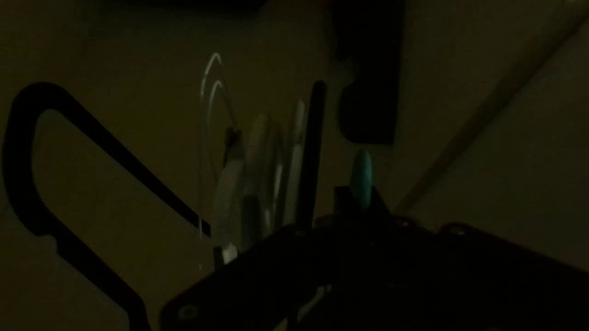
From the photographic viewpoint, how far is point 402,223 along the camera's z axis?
0.422ft

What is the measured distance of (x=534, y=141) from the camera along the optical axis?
25.6 cm

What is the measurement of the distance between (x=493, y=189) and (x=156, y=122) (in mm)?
741

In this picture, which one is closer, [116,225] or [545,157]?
[545,157]

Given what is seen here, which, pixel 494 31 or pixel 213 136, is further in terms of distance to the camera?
pixel 213 136

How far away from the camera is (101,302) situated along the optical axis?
2.203ft

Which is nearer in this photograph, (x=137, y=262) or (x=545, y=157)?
(x=545, y=157)

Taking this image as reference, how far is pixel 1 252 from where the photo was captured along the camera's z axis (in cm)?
70.5

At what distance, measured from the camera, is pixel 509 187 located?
0.286m

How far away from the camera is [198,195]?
2.466 feet

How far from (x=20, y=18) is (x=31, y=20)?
28 mm

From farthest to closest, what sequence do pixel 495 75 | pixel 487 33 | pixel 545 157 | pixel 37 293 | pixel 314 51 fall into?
pixel 314 51 → pixel 37 293 → pixel 487 33 → pixel 495 75 → pixel 545 157

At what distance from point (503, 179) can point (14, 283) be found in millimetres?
873

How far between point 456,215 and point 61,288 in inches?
29.21

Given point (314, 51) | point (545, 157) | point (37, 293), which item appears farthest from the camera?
point (314, 51)

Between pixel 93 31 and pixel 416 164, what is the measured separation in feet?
3.043

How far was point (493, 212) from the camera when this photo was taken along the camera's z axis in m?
0.308

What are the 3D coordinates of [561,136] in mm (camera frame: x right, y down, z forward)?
(179, -21, 228)

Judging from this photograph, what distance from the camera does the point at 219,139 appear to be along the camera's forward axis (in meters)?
0.800

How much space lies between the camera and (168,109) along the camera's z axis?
0.834m

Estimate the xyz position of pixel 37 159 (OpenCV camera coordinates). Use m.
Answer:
(-0.601, -0.017, 0.784)

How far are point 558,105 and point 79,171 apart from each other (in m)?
0.866

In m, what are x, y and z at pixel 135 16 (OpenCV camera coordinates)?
(-0.452, -0.424, 0.947)
